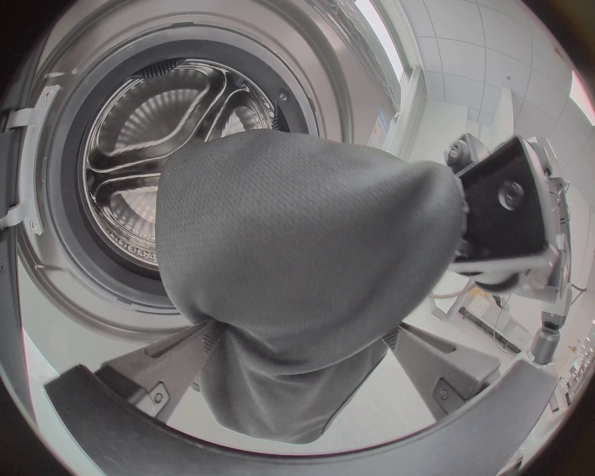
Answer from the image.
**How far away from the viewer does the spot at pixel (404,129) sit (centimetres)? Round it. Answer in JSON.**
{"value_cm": 141}

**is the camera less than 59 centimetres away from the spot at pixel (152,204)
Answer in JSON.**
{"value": true}

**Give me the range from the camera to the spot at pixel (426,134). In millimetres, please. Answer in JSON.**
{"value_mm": 1650}

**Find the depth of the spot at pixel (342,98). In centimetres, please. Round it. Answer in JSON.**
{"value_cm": 18}

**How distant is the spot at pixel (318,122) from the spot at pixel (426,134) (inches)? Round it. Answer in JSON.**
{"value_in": 106}

